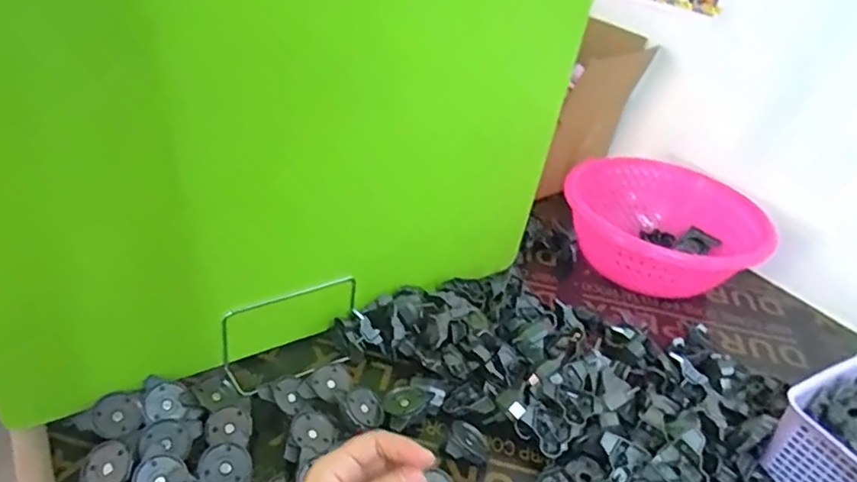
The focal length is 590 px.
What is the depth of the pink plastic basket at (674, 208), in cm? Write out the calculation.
Endpoints: (562, 190), (778, 244)
Real size ≈ 31.4 cm
Apparent size = √((778 - 562)² + (244 - 190)²) = 223 px
Distance from the camera = focal length · real size / apparent size = 590 · 31.4 / 223 = 83.1 cm
